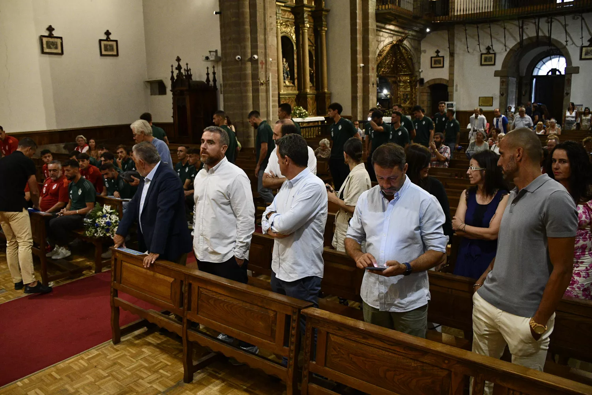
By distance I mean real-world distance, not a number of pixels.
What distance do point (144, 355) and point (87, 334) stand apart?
715 millimetres

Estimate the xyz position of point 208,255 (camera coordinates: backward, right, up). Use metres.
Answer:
(-3.41, -0.63, -0.41)

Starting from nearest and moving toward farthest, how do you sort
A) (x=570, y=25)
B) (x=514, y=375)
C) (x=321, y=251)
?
(x=514, y=375) → (x=321, y=251) → (x=570, y=25)

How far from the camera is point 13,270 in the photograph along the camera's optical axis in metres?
5.03

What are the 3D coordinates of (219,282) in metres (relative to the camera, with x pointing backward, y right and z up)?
(-3.02, -0.48, -0.53)

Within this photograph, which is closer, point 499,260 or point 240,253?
point 499,260

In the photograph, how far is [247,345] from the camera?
3.48 metres

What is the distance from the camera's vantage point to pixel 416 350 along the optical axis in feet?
7.19

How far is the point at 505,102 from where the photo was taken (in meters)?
18.9

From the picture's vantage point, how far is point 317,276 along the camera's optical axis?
2871 mm

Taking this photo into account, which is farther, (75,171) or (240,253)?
(75,171)

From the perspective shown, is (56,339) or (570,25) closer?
(56,339)

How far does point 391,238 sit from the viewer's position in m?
2.41

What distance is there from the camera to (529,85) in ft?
67.6

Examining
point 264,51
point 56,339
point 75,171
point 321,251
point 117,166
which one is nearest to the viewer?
point 321,251

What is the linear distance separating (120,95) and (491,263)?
1433 centimetres

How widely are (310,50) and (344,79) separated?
1443 mm

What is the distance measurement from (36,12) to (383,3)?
11186 millimetres

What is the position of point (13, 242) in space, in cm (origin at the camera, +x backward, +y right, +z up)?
(-498, -294, -47)

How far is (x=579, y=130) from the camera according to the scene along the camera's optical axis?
1373cm

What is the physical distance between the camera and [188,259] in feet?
19.1

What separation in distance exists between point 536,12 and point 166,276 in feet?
61.1

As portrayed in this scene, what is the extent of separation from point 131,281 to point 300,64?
1237 cm
